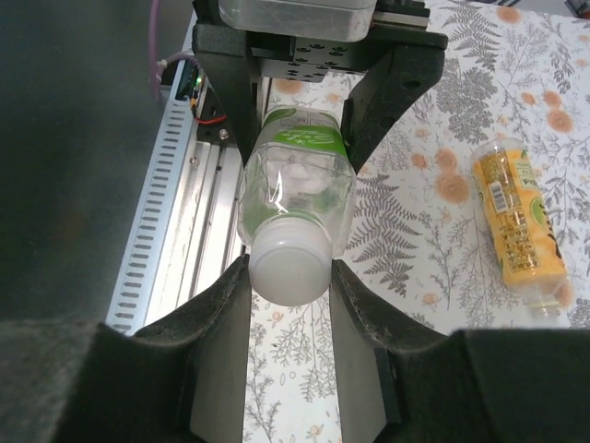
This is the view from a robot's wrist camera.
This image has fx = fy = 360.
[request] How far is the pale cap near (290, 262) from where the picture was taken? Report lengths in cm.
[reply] about 13.4 centimetres
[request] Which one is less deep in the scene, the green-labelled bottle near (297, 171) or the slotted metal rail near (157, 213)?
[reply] the green-labelled bottle
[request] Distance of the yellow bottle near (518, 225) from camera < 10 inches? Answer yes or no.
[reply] no
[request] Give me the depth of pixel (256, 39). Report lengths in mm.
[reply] about 171 millimetres
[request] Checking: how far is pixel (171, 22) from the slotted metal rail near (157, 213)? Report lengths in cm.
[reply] about 30.9 centimetres
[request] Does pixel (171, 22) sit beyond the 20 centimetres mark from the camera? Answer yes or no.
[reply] yes
